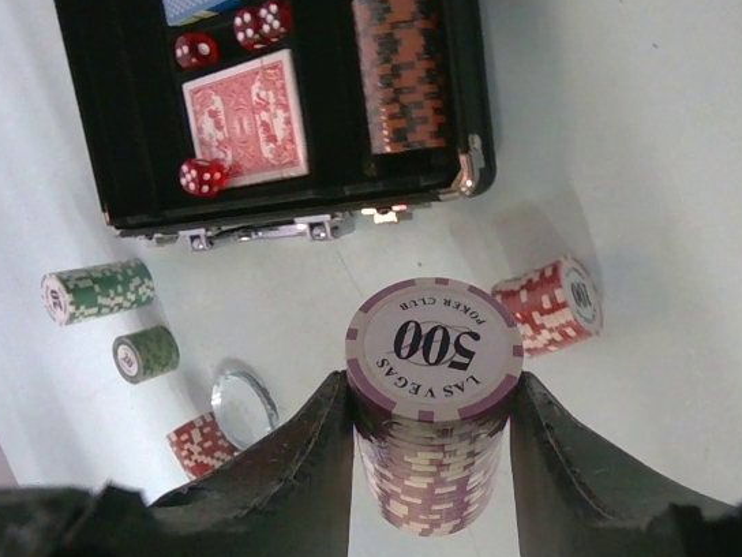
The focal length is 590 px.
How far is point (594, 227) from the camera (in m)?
0.274
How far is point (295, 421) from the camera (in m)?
0.106
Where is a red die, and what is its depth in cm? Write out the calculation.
Pixel: (201, 174)
Edge pixels: (180, 178), (225, 178)
Size in the image = 225 − 180 = 45 px
Actual size ≈ 2.5 cm
Depth = focal length × actual size ÷ size in the image = 590 × 2.5 ÷ 45 = 32.8 cm
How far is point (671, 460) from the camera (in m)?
0.284
